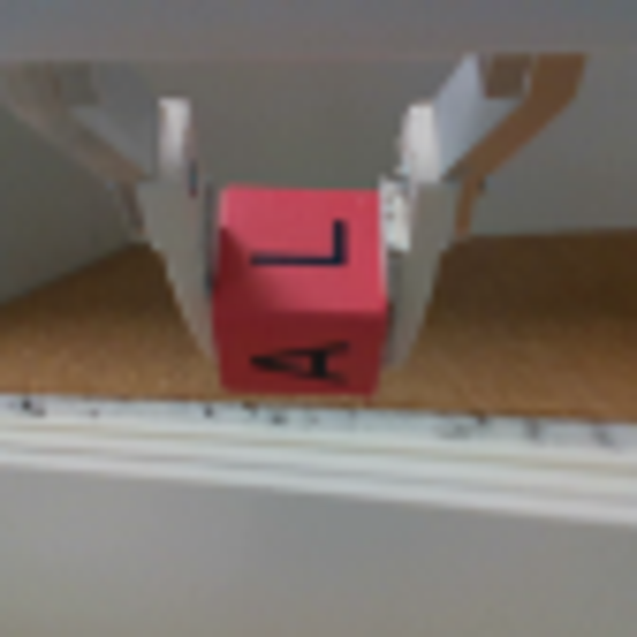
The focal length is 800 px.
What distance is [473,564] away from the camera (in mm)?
304

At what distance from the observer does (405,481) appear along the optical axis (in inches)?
12.25

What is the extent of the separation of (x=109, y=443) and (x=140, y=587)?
0.07 metres

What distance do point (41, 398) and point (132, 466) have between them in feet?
0.31

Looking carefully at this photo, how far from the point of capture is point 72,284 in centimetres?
60.3

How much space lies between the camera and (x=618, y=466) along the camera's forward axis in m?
0.29

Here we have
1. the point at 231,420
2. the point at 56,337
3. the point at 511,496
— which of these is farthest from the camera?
the point at 56,337

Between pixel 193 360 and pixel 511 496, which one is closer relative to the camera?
pixel 511 496

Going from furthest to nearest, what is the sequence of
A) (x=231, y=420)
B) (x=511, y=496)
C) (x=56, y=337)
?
(x=56, y=337), (x=231, y=420), (x=511, y=496)

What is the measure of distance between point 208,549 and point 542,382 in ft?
0.53

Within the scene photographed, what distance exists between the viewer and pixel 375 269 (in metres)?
0.18

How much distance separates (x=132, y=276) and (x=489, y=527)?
0.39 meters

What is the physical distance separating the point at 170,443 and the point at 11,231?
0.984ft

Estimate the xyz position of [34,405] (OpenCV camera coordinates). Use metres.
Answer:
(-0.152, 0.045, 0.418)

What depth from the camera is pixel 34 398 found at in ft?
1.37

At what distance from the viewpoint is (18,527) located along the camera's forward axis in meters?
0.38

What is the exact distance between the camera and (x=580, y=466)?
30.0cm

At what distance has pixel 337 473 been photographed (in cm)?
32.2

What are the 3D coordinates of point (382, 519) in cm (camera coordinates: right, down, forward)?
(2.2, 7.8, 31.1)

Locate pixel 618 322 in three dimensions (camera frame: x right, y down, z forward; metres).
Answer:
(0.148, 0.001, 0.407)

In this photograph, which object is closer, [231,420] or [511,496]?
[511,496]

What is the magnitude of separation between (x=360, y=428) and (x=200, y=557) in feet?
0.29
